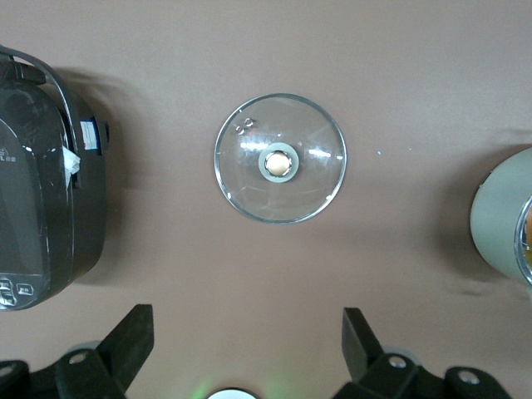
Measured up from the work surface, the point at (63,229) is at 16.1 cm.
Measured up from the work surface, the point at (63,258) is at 16.0 cm.
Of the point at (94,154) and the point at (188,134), the point at (94,154) is higher.
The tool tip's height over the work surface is 45.1 cm.
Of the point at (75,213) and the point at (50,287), the point at (50,287) is higher.
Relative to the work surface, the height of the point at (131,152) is 0.0 cm.
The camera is 59.9 cm above the work surface.
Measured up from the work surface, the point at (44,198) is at 18.1 cm.
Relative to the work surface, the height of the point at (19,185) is 19.3 cm.
